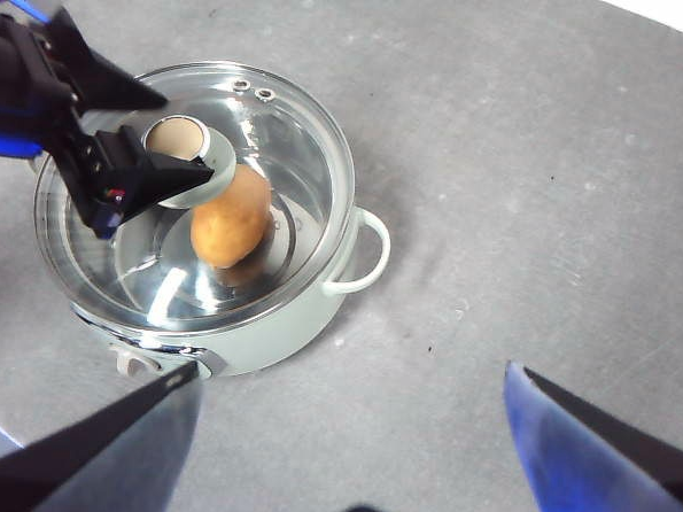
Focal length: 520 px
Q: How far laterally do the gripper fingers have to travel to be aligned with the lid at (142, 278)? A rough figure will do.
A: 19 cm left
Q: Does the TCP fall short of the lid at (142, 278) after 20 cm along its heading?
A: yes
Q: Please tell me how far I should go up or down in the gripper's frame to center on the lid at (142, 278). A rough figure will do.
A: 10 cm down
